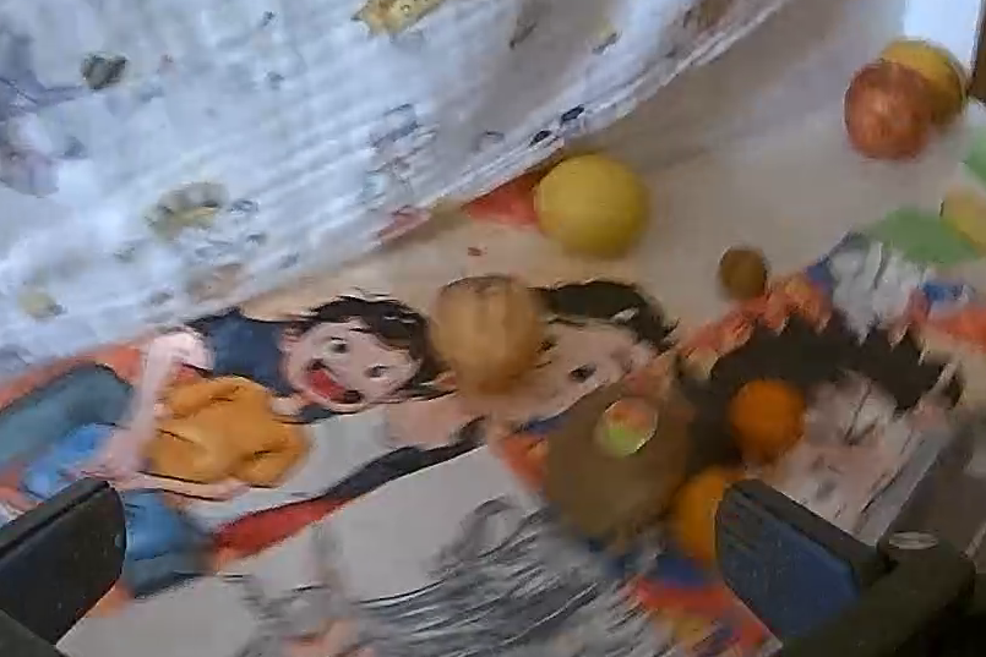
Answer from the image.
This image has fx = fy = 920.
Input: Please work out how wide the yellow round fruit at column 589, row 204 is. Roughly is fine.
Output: approximately 6cm
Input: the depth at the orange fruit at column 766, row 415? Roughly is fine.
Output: approximately 36cm
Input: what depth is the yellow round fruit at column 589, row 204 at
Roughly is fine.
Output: approximately 47cm
